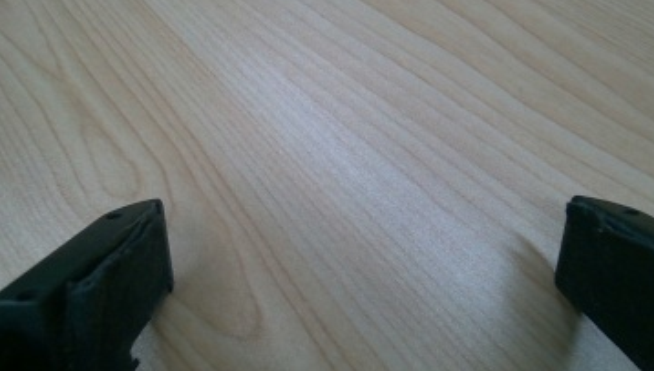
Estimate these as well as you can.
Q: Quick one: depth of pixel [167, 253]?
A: The camera is 8.5cm from pixel [167, 253].
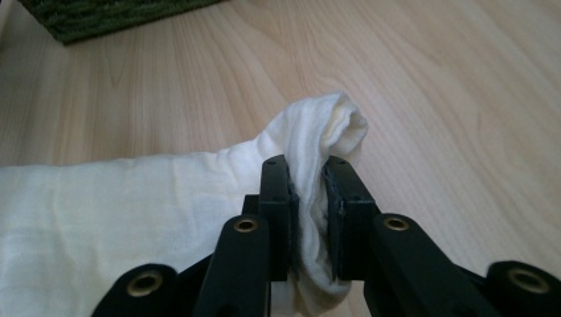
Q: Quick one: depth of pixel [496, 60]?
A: The camera is 19.3cm from pixel [496, 60].
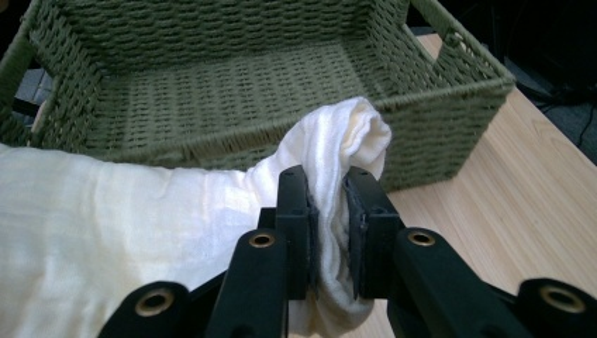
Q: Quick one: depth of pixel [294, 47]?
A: The camera is 43.4cm from pixel [294, 47].
